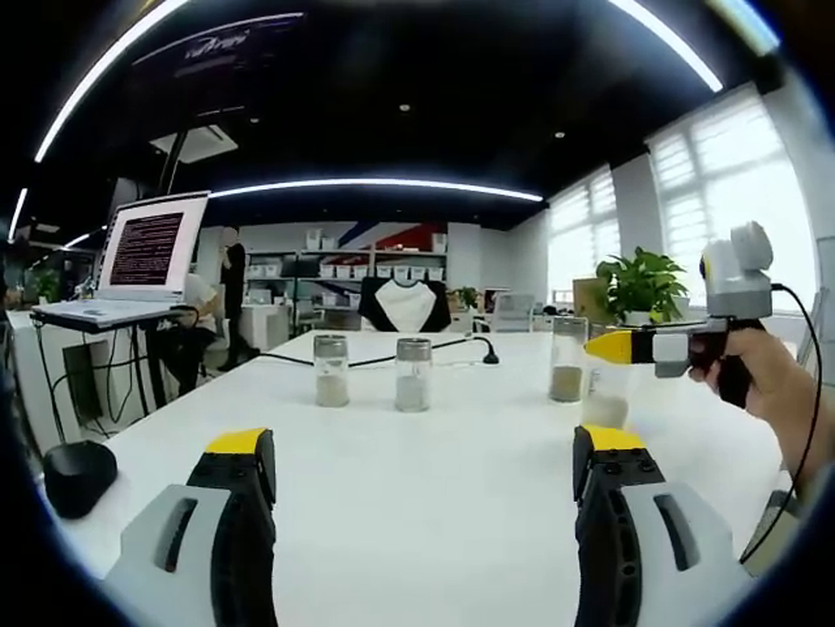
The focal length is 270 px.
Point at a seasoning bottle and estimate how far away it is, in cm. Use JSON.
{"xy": [412, 349], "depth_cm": 32.2}
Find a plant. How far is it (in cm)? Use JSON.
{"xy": [645, 284], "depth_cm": 70.0}
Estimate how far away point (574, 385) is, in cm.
34.3
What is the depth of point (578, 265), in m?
3.289
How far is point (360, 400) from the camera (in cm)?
35.3
